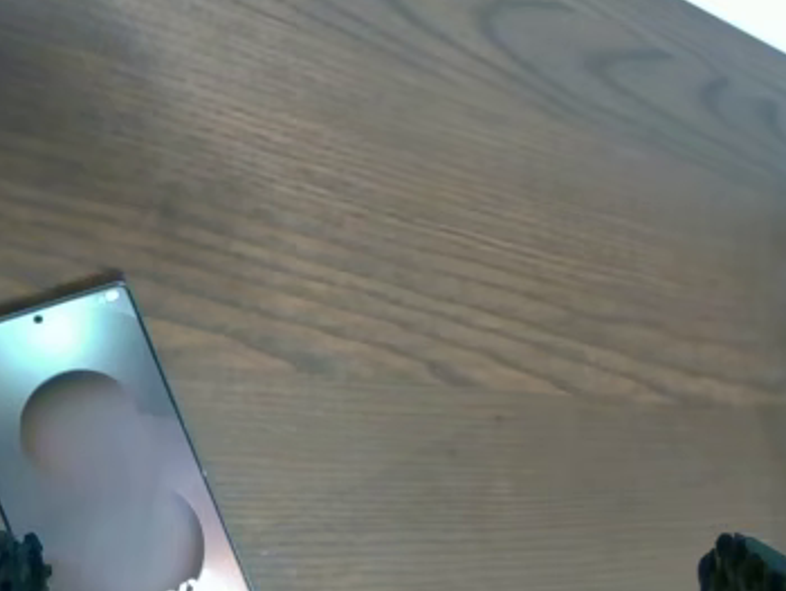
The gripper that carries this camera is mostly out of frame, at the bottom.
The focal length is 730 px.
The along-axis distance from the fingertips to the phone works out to 17.8 cm.
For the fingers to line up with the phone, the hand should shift 12.8 cm left.
